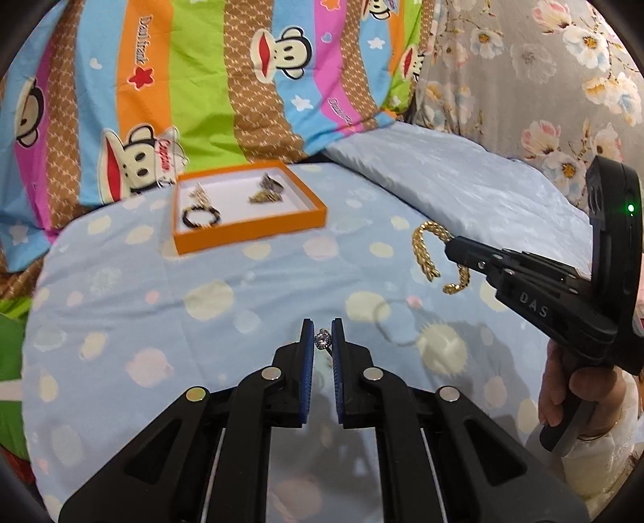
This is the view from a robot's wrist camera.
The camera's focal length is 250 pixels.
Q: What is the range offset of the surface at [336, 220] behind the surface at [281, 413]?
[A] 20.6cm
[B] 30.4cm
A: B
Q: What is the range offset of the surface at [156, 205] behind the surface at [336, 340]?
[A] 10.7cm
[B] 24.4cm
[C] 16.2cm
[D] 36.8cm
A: B
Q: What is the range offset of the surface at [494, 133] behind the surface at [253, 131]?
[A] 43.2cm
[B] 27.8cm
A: B
